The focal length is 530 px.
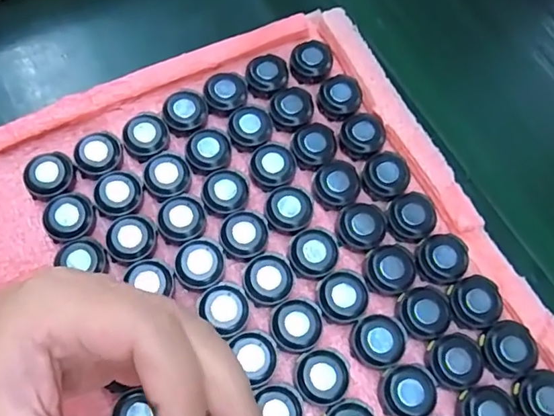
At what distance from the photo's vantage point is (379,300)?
0.318 meters

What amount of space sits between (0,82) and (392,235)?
0.289 m

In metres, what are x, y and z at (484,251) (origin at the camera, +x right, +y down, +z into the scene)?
(0.126, 0.026, 0.334)

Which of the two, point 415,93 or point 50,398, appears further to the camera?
point 415,93

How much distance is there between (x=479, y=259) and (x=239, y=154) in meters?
0.161

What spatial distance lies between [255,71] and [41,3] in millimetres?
183

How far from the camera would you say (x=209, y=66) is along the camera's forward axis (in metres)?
0.363

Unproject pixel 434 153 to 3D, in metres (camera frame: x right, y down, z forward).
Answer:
(0.100, -0.035, 0.348)

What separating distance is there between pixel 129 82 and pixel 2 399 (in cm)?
23.4

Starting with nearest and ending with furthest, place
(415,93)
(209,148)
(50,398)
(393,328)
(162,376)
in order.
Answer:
(162,376) < (50,398) < (393,328) < (209,148) < (415,93)

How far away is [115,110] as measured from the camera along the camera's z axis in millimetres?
347

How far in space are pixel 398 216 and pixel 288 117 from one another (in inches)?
3.70

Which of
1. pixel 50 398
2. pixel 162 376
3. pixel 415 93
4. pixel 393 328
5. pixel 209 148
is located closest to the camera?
pixel 162 376

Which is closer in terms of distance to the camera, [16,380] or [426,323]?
[16,380]

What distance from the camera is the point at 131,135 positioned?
331 millimetres

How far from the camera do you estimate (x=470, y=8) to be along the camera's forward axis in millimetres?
702

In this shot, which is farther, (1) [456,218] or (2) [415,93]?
(2) [415,93]

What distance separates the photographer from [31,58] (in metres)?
0.376

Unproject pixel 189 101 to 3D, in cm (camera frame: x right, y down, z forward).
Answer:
(-5.7, -6.9, 34.3)

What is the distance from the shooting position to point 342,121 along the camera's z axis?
1.174 feet

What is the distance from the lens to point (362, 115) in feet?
1.171

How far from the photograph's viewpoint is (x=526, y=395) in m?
0.296
